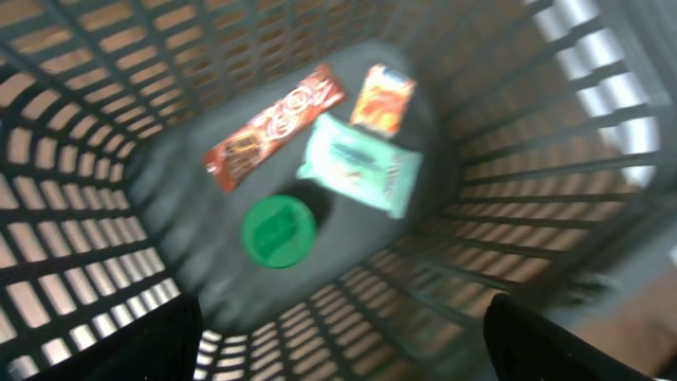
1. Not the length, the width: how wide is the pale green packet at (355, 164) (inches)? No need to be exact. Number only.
3
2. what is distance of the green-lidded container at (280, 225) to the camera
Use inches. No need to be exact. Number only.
12
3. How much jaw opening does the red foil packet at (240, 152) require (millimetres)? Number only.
42
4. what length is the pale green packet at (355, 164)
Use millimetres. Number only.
132
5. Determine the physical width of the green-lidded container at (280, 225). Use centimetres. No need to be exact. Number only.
7
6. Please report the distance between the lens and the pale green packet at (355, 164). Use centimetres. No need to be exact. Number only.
39
